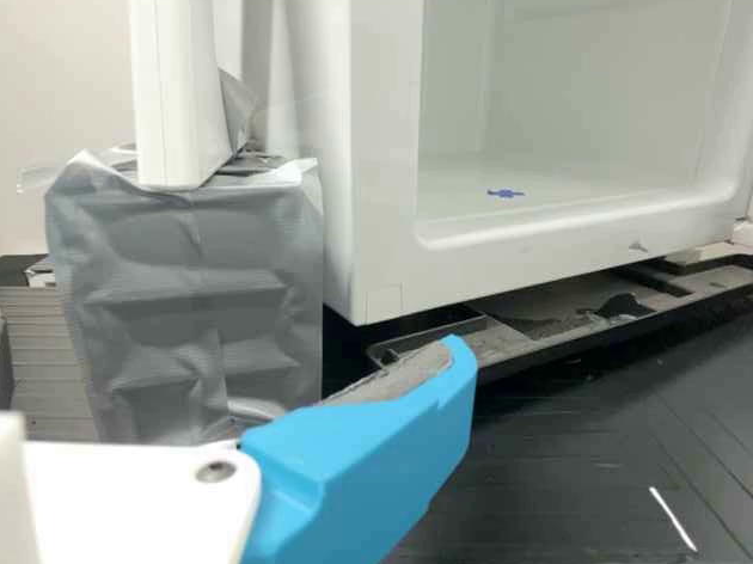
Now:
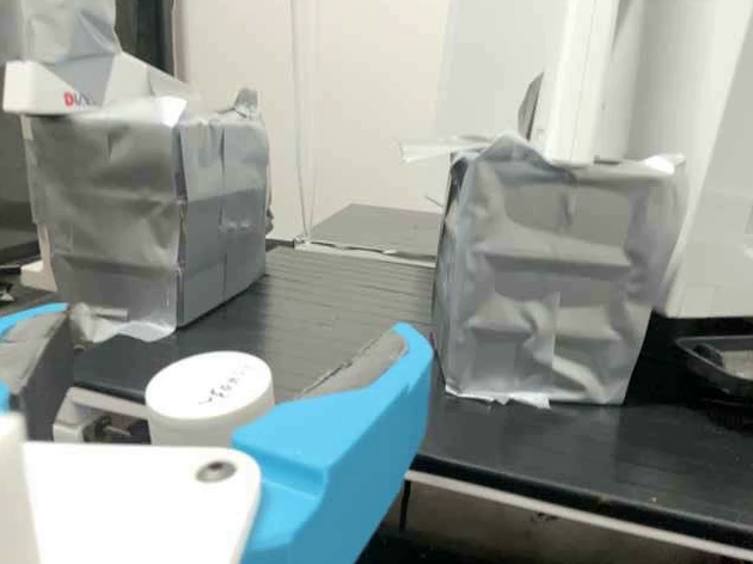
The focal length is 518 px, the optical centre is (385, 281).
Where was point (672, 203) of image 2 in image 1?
[307, 215]
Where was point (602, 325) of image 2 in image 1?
[275, 354]
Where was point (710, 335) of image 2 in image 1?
[406, 333]
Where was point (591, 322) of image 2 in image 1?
[261, 353]
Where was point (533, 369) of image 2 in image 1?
[211, 417]
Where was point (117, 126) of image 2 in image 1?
out of view
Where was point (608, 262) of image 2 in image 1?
[259, 287]
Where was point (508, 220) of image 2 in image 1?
[121, 260]
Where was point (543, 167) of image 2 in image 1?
[140, 194]
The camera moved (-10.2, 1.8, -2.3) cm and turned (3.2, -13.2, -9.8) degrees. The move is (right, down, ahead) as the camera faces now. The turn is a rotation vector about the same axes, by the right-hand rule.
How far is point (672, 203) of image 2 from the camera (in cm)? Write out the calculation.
In image 1: (307, 215)
Lens distortion: small
Corrected for the turn = (307, 215) rotated by (-3.2, 13.2, 9.8) degrees = (436, 243)
Disparity in x = 436 - 672 = -236 px
Pixels from centre = 436 - 385 = 51 px
Depth = (focal length · move right - pixels from centre · move ahead) / disparity = (518 · (-10.2) - 51 · (-2.3)) / (-236) = (-5283.6 - (-117.3)) / (-236) = -5166.3 / (-236) = 21.9 cm
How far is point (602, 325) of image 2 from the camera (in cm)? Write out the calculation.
In image 1: (275, 354)
Lens distortion: small
Corrected for the turn = (275, 354) rotated by (-3.2, 13.2, 9.8) degrees = (382, 372)
Disparity in x = 382 - 602 = -220 px
Pixels from centre = 382 - 385 = -3 px
Depth = (focal length · move right - pixels from centre · move ahead) / disparity = (518 · (-10.2) - (-3) · (-2.3)) / (-220) = (-5283.6 - 6.9) / (-220) = -5290.5 / (-220) = 24.0 cm
